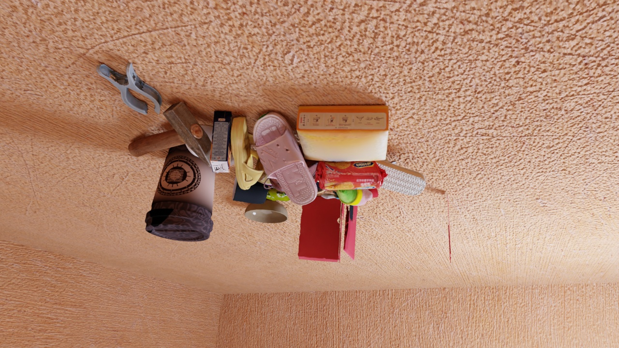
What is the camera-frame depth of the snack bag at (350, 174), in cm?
108.4
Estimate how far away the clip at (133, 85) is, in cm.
92.8
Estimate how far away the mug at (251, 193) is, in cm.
134.1
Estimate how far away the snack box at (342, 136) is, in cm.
99.7
